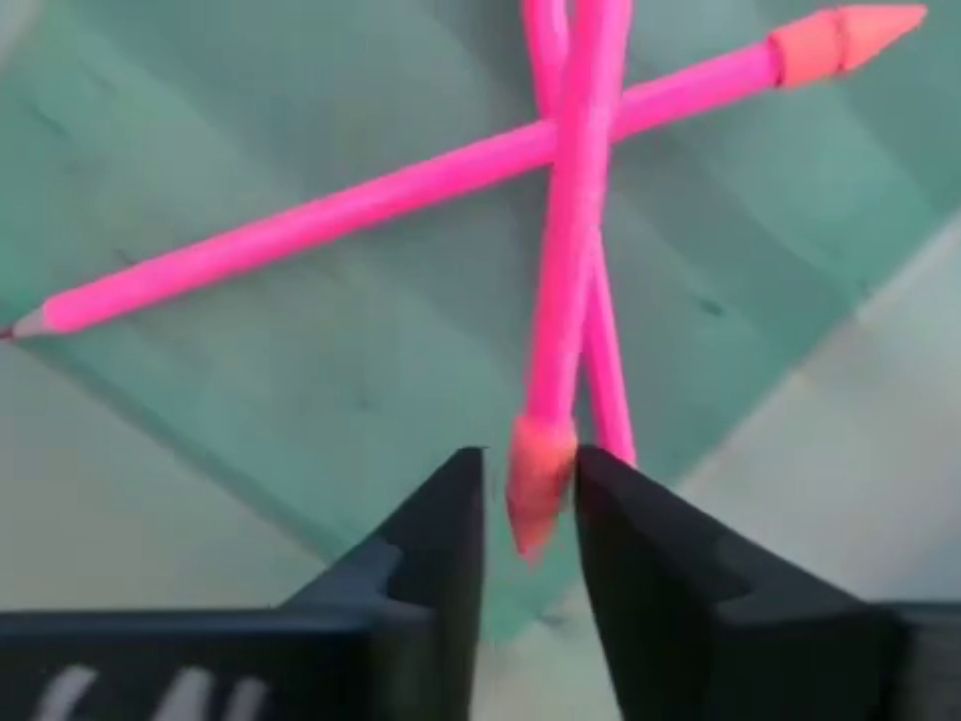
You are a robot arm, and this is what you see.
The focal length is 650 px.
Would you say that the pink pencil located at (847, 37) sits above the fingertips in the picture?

yes

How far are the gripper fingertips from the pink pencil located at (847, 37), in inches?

3.8 inches

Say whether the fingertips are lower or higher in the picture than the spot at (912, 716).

higher

